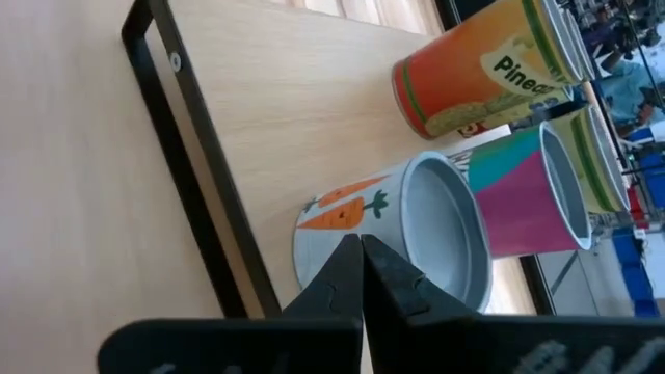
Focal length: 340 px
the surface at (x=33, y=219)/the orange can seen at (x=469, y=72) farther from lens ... the orange can seen at (x=469, y=72)
